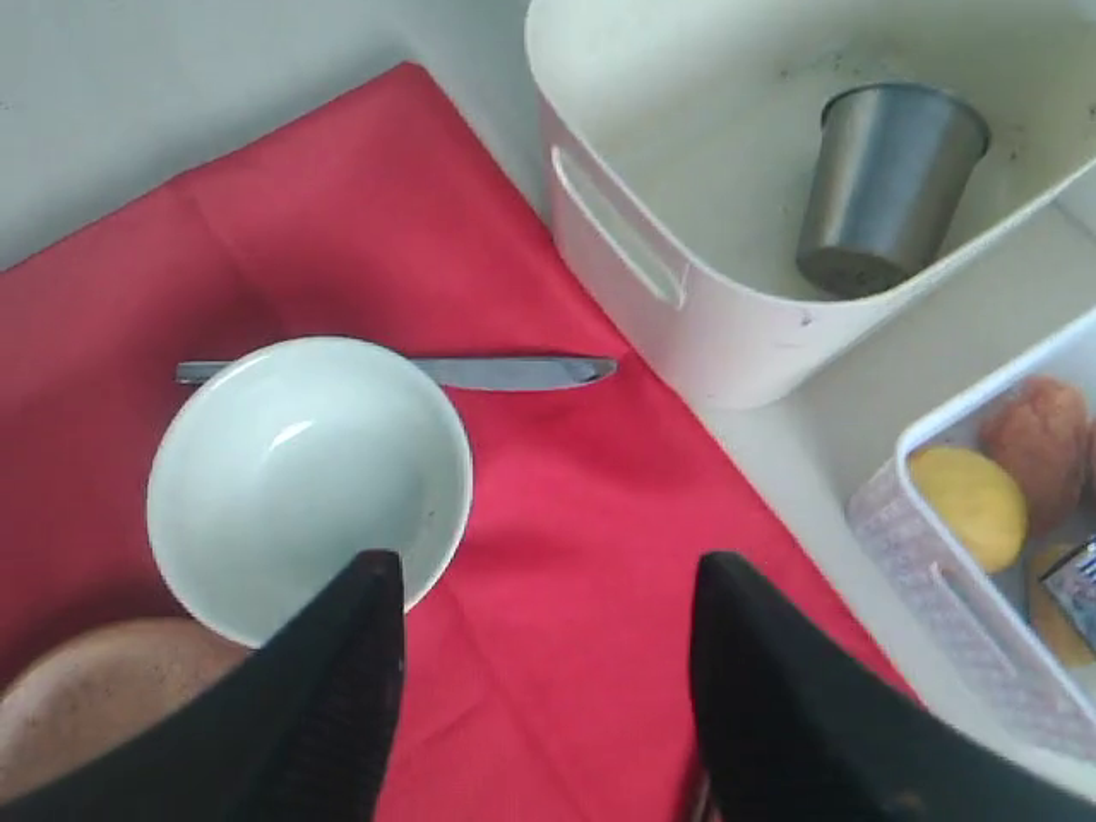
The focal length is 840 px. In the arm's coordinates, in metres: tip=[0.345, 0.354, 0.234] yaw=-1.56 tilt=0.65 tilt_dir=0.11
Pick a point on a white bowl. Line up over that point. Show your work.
White bowl: at (321, 452)
Where the gripper would land: (573, 624)
Offset right in the image ≈ -0.116 m
Offset up in the image ≈ 0.072 m
Image right, in the arm's axes = (cos(yaw), sin(yaw)) = (cos(-1.56), sin(-1.56)) = (0.011, -1.000)
Image up, in the arm's axes = (-sin(yaw), cos(yaw)) = (1.000, 0.011)
Move = offset right × image right + offset up × image up = -0.116 × (0.011, -1.000) + 0.072 × (1.000, 0.011) = (0.071, 0.117) m
Goal = tip + move = (0.345, 0.354) + (0.071, 0.117) = (0.416, 0.471) m
Length of the move = √(0.071² + 0.117²) = 0.137 m
Lined up to begin with (within 0.02 m)? 0.137 ≥ 0.02, so no
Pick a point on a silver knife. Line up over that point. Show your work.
Silver knife: at (458, 372)
Where the gripper would land: (573, 624)
Offset right in the image ≈ -0.057 m
Offset up in the image ≈ 0.115 m
Image right, in the arm's axes = (cos(yaw), sin(yaw)) = (cos(-1.56), sin(-1.56)) = (0.011, -1.000)
Image up, in the arm's axes = (-sin(yaw), cos(yaw)) = (1.000, 0.011)
Move = offset right × image right + offset up × image up = -0.057 × (0.011, -1.000) + 0.115 × (1.000, 0.011) = (0.114, 0.058) m
Goal = tip + move = (0.345, 0.354) + (0.114, 0.058) = (0.459, 0.412) m
Length of the move = √(0.114² + 0.058²) = 0.128 m
Lined up to begin with (within 0.02 m)? 0.128 ≥ 0.02, so no
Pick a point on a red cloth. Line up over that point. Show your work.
Red cloth: at (370, 223)
Where the gripper would land: (573, 624)
Offset right in the image ≈ -0.105 m
Offset up in the image ≈ 0.192 m
Image right, in the arm's axes = (cos(yaw), sin(yaw)) = (cos(-1.56), sin(-1.56)) = (0.011, -1.000)
Image up, in the arm's axes = (-sin(yaw), cos(yaw)) = (1.000, 0.011)
Move = offset right × image right + offset up × image up = -0.105 × (0.011, -1.000) + 0.192 × (1.000, 0.011) = (0.191, 0.107) m
Goal = tip + move = (0.345, 0.354) + (0.191, 0.107) = (0.536, 0.461) m
Length of the move = √(0.191² + 0.107²) = 0.219 m
Lined up to begin with (within 0.02 m)? 0.219 ≥ 0.02, so no
